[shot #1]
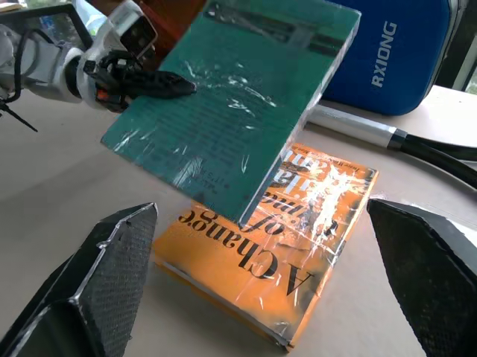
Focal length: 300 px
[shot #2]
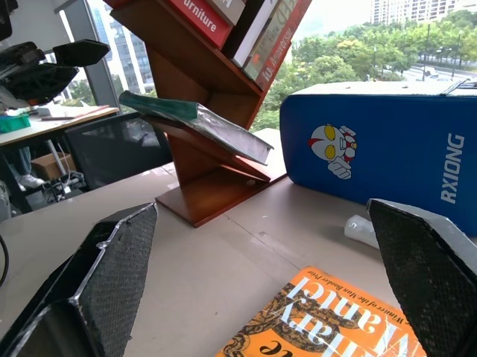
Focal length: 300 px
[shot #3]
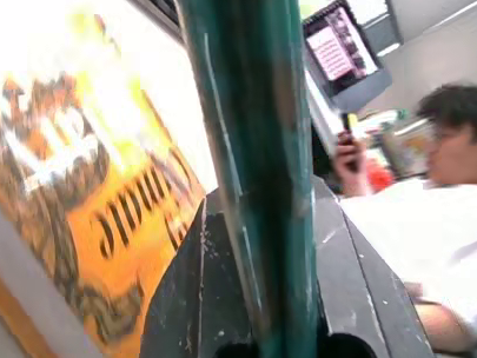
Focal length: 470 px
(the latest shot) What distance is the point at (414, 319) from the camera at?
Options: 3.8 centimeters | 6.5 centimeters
6.5 centimeters

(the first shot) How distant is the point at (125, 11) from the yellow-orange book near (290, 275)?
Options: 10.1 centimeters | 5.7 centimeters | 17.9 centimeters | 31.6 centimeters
31.6 centimeters

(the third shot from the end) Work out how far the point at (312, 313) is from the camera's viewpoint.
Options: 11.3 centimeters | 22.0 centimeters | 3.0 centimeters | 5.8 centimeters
22.0 centimeters

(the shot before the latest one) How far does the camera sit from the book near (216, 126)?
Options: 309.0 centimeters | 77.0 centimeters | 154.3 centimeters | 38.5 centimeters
38.5 centimeters

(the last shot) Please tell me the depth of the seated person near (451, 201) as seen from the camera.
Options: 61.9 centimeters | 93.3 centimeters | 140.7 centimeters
93.3 centimeters

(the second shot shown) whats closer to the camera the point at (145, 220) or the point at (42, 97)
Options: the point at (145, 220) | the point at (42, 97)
the point at (145, 220)

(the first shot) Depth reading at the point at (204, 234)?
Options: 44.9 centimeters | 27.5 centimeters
27.5 centimeters

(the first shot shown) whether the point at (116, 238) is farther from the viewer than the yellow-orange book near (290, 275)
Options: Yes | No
No

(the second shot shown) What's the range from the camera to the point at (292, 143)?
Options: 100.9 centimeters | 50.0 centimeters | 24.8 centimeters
50.0 centimeters

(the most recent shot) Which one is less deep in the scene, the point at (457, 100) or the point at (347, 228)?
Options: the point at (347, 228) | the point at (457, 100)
the point at (347, 228)

